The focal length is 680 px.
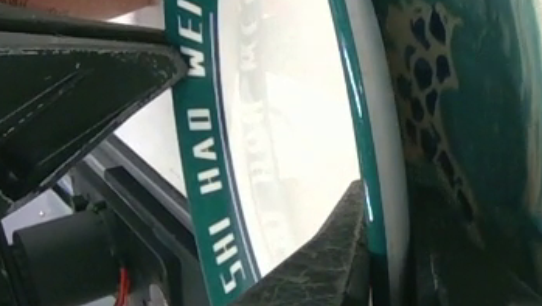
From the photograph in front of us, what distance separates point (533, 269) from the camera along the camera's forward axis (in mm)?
116

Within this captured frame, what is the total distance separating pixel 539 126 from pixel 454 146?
3.2 centimetres

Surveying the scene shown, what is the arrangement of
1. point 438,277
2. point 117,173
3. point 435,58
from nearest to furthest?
point 438,277, point 435,58, point 117,173

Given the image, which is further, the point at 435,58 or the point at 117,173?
the point at 117,173

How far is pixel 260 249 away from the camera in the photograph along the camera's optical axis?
0.26 m

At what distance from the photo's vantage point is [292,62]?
22.5 centimetres

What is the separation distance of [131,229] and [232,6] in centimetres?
25.5

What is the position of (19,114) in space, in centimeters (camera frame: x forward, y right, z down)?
(26.2, -8.8, -1.4)

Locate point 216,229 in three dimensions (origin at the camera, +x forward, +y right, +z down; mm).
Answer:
(270, -19, 29)

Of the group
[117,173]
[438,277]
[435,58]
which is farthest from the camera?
[117,173]

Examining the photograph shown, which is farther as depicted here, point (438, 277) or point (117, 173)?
point (117, 173)

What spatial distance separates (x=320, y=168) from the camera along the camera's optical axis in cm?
22.1

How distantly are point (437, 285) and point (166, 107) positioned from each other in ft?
1.01

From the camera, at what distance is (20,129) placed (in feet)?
0.87

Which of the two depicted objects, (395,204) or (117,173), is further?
(117,173)

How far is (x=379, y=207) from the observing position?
0.355 ft

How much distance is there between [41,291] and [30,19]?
24.8 centimetres

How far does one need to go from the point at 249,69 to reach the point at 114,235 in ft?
0.90

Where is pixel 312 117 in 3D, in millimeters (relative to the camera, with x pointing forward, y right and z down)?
(220, 14, -12)

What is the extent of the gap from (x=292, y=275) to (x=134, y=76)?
0.19 m

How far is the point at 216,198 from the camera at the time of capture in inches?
10.69

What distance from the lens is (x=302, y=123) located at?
22.8cm

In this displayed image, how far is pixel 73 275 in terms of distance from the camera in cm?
47.9
